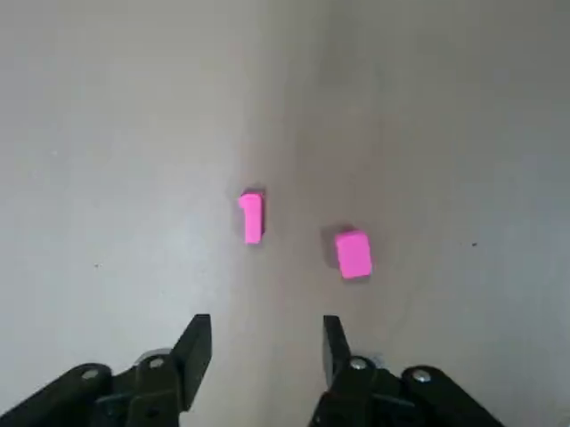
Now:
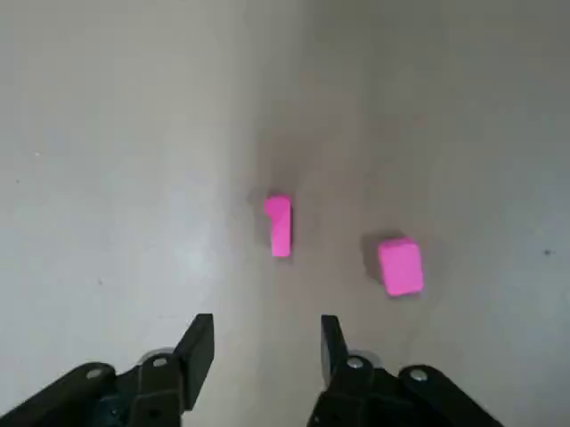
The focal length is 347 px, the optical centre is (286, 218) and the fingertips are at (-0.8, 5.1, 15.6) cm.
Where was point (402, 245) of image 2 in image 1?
[354, 235]
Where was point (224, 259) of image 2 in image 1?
[205, 247]
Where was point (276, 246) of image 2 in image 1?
[249, 235]
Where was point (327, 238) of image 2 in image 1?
[292, 229]
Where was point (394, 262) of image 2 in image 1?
[347, 250]
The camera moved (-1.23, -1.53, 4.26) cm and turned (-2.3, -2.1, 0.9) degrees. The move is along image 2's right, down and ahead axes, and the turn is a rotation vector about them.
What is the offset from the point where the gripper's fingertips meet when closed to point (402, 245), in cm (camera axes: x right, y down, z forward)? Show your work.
Match in image 1: (354, 235)
Lens distortion: small
Corrected for the turn = (354, 235) rotated by (2.3, 2.1, -0.9) degrees = (367, 220)
Disparity in x = 367 − 402 = -35 px
Pixels from centre = 367 − 286 = 81 px
Depth = (focal length × move right − pixels from centre × move ahead) / disparity = (347 × (-1.23) − 81 × 4.26) / (-35) = (-426.81 − 345.06) / (-35) = -771.87 / (-35) = 22.1 cm
Right of the camera = (x − centre x) × depth / focal length = (402 − 286) × 22.1 / 347 = 7.4 cm
Down from the camera = (y − centre y) × depth / focal length = (245 − 218) × 22.1 / 347 = 1.7 cm
From the fingertips = (right, down, depth) − fingertips = (7.4, 1.7, 22.1) − (-0.8, 5.1, 15.6) = (8.2, -3.4, 6.5) cm
Between the fingers? no
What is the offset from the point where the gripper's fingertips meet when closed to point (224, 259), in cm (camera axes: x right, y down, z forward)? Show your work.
Match in image 1: (205, 247)
Lens distortion: small
Corrected for the turn = (205, 247) rotated by (2.3, 2.1, -0.9) degrees = (219, 234)
Disparity in y = 234 − 259 = -25 px
Pixels from centre = 234 − 218 = 16 px
Depth = (focal length × move down − pixels from centre × move ahead) / disparity = (347 × (-1.53) − 16 × 4.26) / (-25) = (-530.91 − 68.16) / (-25) = -599.07 / (-25) = 24.0 cm
Right of the camera = (x − centre x) × depth / focal length = (224 − 286) × 24.0 / 347 = -4.3 cm
Down from the camera = (y − centre y) × depth / focal length = (259 − 218) × 24.0 / 347 = 2.8 cm
From the fingertips = (right, down, depth) − fingertips = (-4.3, 2.8, 24.0) − (-0.8, 5.1, 15.6) = (-3.5, -2.3, 8.4) cm
Between the fingers? no
